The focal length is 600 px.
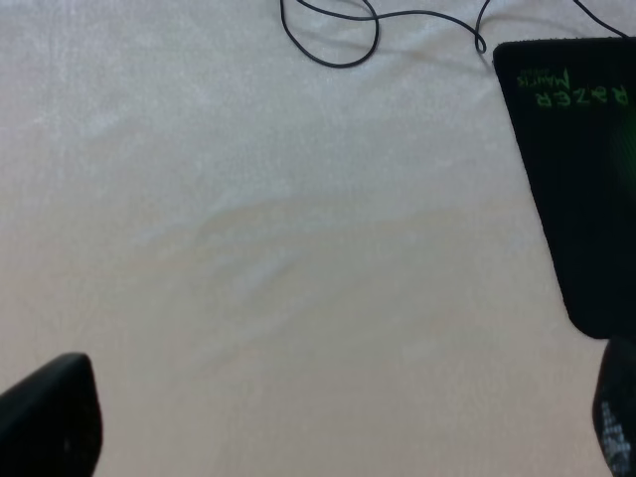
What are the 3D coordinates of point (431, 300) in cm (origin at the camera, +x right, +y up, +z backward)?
(6.6, -3.6, -36.9)

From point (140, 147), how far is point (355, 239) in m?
0.162

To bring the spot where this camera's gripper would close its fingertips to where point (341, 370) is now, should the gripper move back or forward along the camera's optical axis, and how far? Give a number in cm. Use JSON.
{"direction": "forward", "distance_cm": 22.1}

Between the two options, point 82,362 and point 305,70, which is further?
point 305,70

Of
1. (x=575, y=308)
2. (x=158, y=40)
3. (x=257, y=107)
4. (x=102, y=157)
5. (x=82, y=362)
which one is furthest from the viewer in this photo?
(x=158, y=40)

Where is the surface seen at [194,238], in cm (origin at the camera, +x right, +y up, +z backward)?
(-8.2, 0.2, -38.3)

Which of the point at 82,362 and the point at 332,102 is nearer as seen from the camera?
the point at 82,362

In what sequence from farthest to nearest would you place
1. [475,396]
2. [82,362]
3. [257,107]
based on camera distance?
[257,107], [475,396], [82,362]

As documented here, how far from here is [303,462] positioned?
319mm

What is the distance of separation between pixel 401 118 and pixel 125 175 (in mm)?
198

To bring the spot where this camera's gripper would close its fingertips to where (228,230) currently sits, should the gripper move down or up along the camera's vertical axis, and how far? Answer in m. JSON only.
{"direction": "up", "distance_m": 0.038}

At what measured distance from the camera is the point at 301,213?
39.6 centimetres

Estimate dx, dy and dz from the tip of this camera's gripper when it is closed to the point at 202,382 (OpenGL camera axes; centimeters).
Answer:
(-7.1, -4.8, -21.4)

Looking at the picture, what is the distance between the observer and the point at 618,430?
0.396 ft

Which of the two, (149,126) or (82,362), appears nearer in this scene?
(82,362)

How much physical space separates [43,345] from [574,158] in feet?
1.193

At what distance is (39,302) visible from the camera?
0.358 m

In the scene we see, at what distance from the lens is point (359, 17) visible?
491 millimetres

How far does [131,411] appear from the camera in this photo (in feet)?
1.079

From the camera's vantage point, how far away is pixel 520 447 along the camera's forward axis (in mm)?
328

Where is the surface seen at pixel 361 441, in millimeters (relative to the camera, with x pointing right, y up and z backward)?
(20, -107, -325)

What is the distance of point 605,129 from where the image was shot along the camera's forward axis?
43.9 cm

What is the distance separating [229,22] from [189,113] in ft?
0.321

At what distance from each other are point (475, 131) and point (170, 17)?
25.5cm

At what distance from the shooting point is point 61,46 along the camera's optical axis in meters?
0.461

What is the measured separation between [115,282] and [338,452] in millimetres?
165

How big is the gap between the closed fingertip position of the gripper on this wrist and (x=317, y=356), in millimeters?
227
